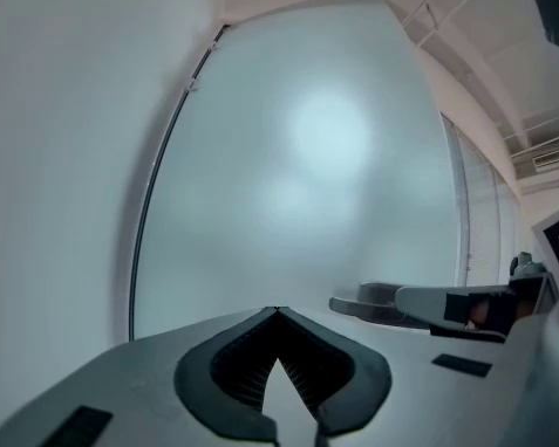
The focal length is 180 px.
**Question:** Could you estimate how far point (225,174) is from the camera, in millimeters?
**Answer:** about 504 mm

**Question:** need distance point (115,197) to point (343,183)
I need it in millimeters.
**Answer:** about 680 mm

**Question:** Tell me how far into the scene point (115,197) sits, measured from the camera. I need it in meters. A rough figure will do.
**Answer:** about 0.43 m

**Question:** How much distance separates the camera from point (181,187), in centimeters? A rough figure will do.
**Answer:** about 54 cm

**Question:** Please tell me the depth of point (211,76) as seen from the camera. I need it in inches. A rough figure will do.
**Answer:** about 25 in

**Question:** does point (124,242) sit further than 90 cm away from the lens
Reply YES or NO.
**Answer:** NO

